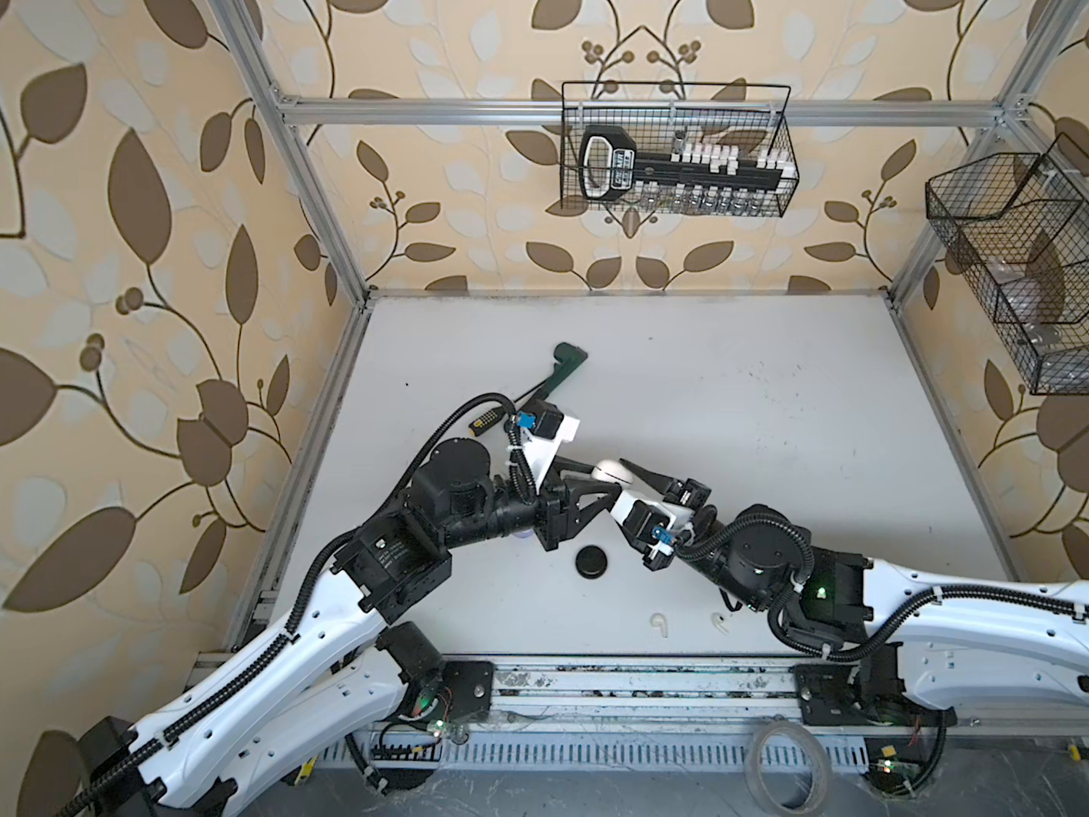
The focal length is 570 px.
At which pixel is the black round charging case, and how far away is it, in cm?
(597, 567), 85.2 cm
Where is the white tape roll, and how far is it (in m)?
(754, 747), 0.678 m
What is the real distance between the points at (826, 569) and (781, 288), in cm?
80.9
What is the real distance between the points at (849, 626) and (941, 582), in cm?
8.9
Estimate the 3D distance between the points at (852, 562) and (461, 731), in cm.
52.9
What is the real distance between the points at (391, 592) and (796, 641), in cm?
37.3
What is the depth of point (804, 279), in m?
1.228
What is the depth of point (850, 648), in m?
0.533
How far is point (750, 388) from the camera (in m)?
1.079
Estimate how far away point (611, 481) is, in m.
0.635
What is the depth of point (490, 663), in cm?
78.3
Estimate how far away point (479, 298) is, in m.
1.230
